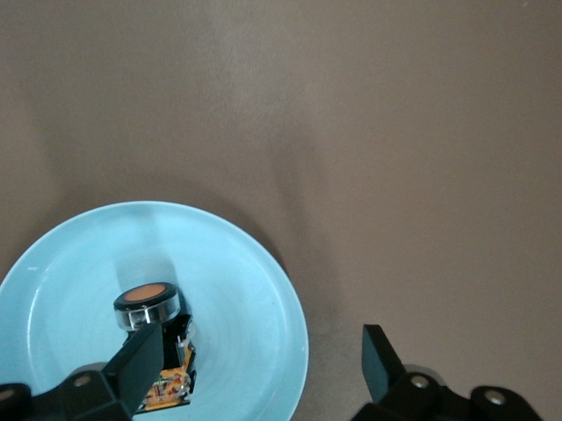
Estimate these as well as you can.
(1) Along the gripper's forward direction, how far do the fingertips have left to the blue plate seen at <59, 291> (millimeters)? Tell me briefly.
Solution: 42 mm from the fingertips.
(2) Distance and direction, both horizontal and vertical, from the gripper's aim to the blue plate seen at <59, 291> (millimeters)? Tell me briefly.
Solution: Move the gripper 126 mm to the left and 11 mm up.
